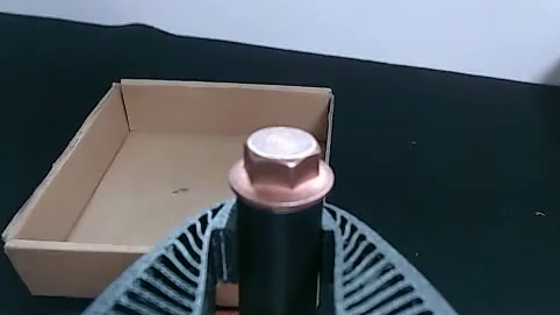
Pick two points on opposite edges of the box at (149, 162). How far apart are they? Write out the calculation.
Actual size ≈ 19.0 cm
Opposite edges: (5, 249), (278, 86)
Apparent size = sqrt((278 - 5)^2 + (249 - 86)^2) = 318 px
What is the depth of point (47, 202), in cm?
29.7
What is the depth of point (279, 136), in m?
0.118
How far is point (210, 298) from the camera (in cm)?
10.5
